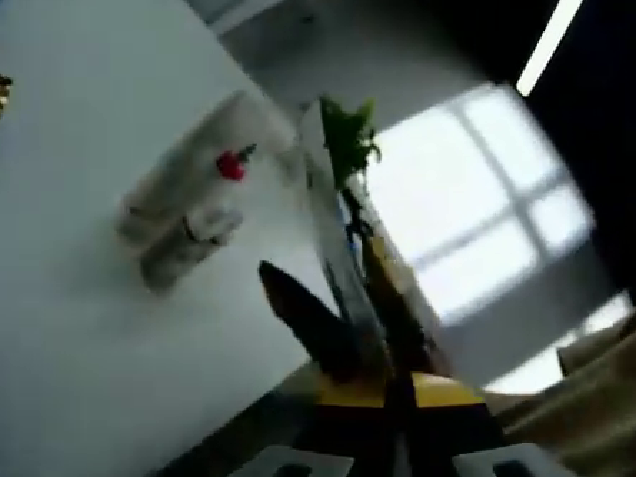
Estimate the distance from the camera to point <340, 174>.
about 3.6 feet
which of point <187, 303> and point <390, 79> does the camera see from farther away
point <390, 79>
For my depth test, please say which of point <353, 159> and point <503, 156> is the farther object.
point <503, 156>
Based on this photo, what's the distance between point <503, 156> and point <565, 230>?
about 2.7 feet
Need depth of point <546, 182> from the camera.
about 6.4 feet
Point <565, 230> is how far from the camera?
about 6.1 feet
Distance between point <390, 79> and point <187, 303> please
about 8.6 feet
